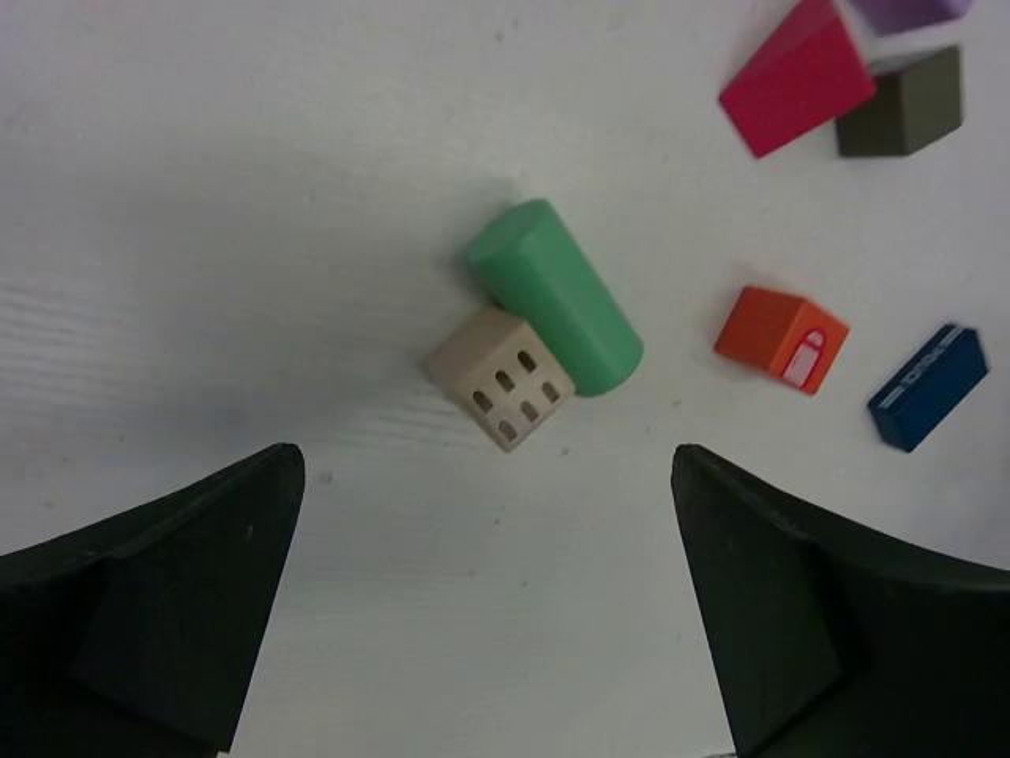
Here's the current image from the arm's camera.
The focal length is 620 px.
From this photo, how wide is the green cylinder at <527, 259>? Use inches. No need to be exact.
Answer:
Approx. 1 in.
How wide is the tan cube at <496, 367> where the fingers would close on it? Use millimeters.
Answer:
Approx. 38 mm.
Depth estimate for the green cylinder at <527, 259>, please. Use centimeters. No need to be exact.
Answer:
Approx. 17 cm.
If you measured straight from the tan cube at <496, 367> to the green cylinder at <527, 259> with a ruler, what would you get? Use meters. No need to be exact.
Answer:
Approx. 0.03 m.
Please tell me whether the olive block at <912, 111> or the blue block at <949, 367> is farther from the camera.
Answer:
The blue block.
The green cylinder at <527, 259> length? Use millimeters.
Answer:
Approx. 63 mm.
